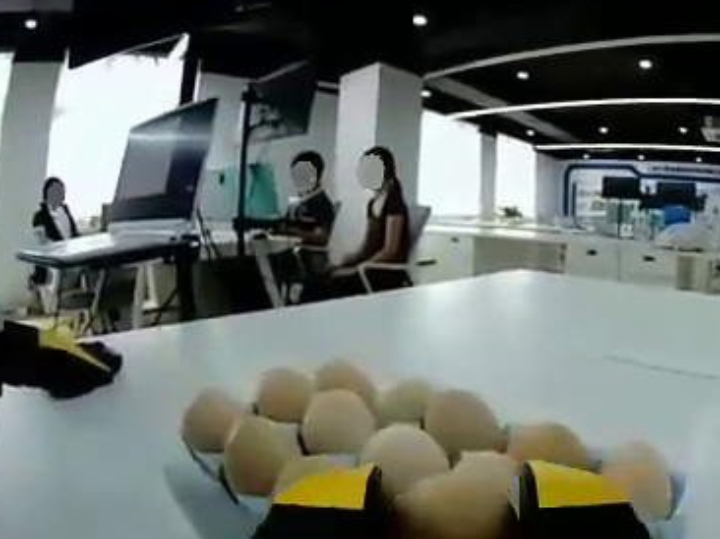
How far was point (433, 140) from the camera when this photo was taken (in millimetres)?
5502

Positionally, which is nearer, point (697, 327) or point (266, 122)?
point (697, 327)

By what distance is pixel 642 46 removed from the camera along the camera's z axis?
313.2 cm

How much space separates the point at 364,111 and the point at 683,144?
4.700m

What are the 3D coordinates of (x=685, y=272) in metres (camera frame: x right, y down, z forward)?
(2.161, 0.018, 2.169)

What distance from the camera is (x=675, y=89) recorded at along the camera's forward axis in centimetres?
375.4

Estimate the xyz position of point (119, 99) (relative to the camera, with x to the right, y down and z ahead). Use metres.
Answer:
(-2.727, -1.782, 3.711)

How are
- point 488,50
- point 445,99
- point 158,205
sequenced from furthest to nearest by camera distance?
1. point 445,99
2. point 488,50
3. point 158,205

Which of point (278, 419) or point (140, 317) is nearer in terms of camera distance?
point (278, 419)

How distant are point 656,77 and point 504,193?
2713mm

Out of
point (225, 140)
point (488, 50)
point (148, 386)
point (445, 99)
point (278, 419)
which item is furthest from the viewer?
point (445, 99)

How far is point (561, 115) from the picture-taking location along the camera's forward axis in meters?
5.192

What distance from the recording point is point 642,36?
110.58 inches

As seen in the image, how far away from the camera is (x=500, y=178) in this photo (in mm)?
5595

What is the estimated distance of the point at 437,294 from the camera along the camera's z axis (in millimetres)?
803

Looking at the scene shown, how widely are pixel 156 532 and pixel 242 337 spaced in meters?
0.357

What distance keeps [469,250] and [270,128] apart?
2.004 meters

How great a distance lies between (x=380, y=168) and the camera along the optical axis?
2401 millimetres

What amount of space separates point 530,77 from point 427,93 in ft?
4.767

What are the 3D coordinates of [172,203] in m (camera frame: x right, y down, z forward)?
(-0.344, -0.115, 0.692)

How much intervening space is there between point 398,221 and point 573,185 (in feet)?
15.249

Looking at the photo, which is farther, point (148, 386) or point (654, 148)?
point (654, 148)

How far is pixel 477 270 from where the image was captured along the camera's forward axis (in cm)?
321.6
